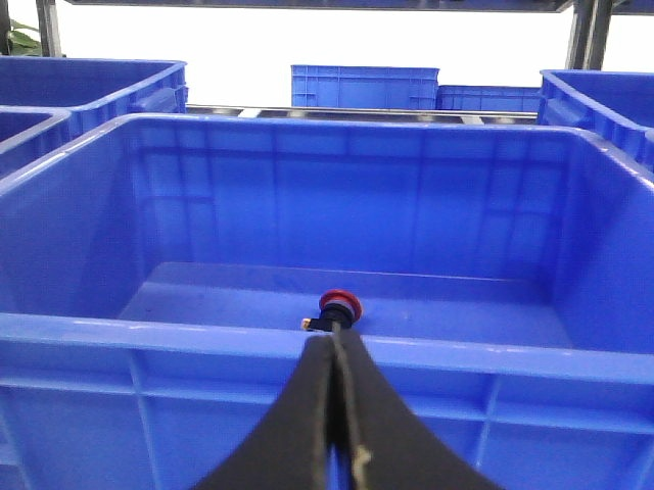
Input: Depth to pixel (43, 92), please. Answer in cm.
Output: ~81.6 cm
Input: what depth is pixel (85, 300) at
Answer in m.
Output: ~0.404 m
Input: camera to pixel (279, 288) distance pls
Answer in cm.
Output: ~50.4 cm
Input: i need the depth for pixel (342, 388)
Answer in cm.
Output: ~8.9 cm
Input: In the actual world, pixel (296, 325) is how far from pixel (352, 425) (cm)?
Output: ~38.3 cm
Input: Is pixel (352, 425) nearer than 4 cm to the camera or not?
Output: nope
